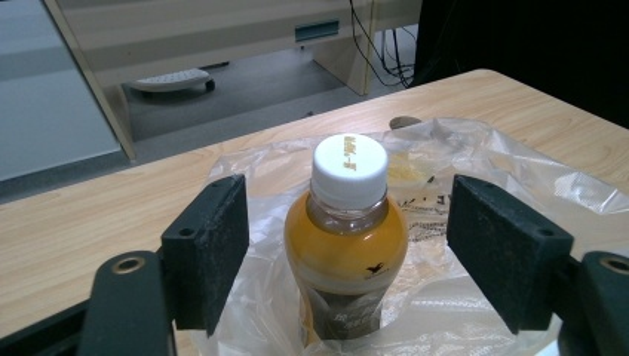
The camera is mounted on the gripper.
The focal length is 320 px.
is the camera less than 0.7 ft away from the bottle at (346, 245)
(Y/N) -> Y
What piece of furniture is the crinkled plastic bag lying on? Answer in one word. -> Table
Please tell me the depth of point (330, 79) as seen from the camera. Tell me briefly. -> Its depth is about 6.1 ft.
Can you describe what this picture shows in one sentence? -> A bottle of orange-yellow liquid with a white cap stands between two black gripper fingers, with a crinkled translucent plastic bag around it on a light wooden table.
